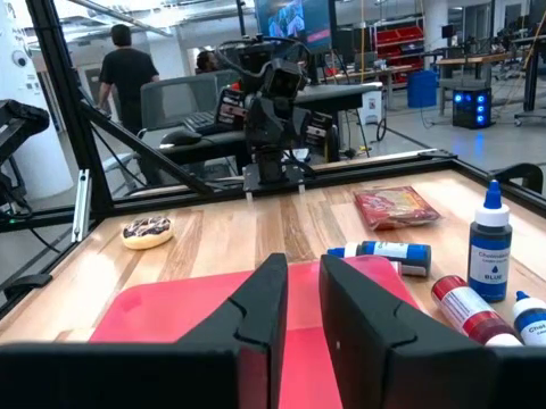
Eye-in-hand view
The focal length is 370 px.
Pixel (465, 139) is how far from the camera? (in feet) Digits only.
14.3
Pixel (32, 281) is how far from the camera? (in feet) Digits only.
1.7
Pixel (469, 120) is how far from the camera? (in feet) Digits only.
16.0
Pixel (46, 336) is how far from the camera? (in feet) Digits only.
1.3
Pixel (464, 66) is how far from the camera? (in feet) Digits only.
16.7
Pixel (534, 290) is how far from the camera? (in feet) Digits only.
1.2
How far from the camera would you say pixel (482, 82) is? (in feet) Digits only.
15.8
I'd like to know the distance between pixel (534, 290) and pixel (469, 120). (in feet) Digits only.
17.0
